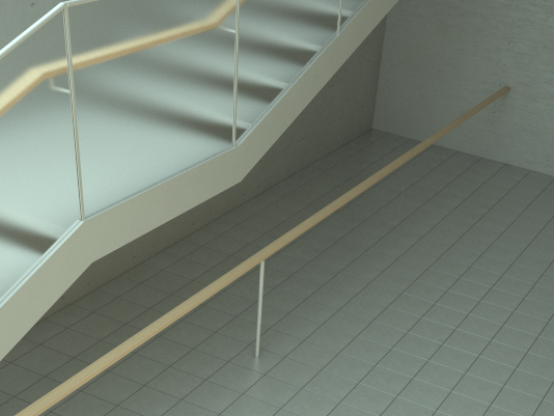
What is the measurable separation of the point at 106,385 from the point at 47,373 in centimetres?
45

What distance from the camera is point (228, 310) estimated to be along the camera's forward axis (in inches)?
300

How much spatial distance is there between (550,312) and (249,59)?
369cm

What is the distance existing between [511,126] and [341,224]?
10.4ft

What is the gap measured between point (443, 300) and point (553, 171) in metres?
3.95

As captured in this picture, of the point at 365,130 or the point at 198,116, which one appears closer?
the point at 198,116

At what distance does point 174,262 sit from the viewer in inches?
330

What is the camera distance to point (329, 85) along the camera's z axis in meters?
11.0

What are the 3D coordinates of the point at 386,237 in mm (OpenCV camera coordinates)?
(1104, 280, 9306)

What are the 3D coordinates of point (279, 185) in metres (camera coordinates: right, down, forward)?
(0.03, -0.22, 10.36)

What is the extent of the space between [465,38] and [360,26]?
4.40 meters

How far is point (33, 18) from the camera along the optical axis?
21.9 feet

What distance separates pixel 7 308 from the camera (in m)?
4.53

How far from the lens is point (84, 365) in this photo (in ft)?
21.9

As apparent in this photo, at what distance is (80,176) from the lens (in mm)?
4880

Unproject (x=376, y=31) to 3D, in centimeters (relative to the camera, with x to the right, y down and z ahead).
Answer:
(120, -198, 1181)

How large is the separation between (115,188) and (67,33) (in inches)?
33.6

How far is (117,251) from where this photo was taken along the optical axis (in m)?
7.98

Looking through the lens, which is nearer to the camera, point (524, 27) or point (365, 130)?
point (524, 27)

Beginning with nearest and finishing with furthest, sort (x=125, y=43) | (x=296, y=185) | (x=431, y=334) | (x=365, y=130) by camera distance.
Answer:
1. (x=125, y=43)
2. (x=431, y=334)
3. (x=296, y=185)
4. (x=365, y=130)

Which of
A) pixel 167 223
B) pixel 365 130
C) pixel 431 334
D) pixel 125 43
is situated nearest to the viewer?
pixel 125 43

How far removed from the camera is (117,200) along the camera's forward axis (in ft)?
17.1
